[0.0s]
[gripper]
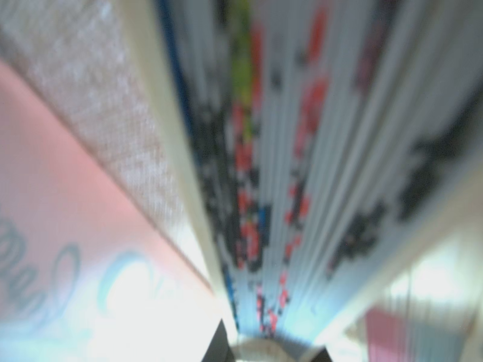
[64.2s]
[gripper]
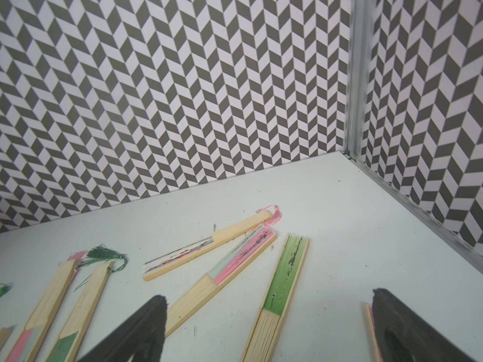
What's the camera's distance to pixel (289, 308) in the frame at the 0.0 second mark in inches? Approximately 2.2 inches
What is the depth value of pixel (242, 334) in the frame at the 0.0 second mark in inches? Approximately 2.5 inches
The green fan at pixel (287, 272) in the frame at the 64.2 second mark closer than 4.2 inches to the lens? No
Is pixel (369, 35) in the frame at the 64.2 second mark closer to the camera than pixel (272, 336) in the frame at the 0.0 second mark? No
